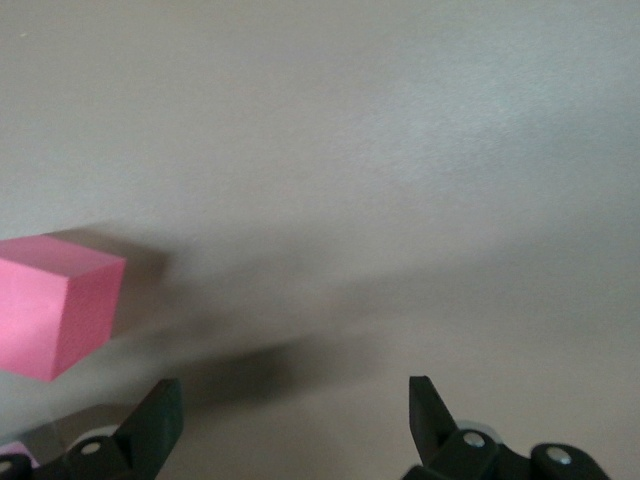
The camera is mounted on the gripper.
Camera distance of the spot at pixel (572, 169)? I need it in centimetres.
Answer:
I'd estimate 24.2 centimetres.
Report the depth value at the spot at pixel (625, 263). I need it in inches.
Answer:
Depth: 9.8 inches.
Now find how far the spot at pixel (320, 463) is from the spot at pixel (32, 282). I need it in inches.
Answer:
Estimated: 8.4 inches.
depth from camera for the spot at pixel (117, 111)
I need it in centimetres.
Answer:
The camera is 24.3 centimetres from the spot at pixel (117, 111).
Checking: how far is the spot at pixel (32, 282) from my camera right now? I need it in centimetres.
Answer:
Looks like 19.7 centimetres.
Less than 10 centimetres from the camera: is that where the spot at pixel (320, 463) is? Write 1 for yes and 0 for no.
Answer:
0
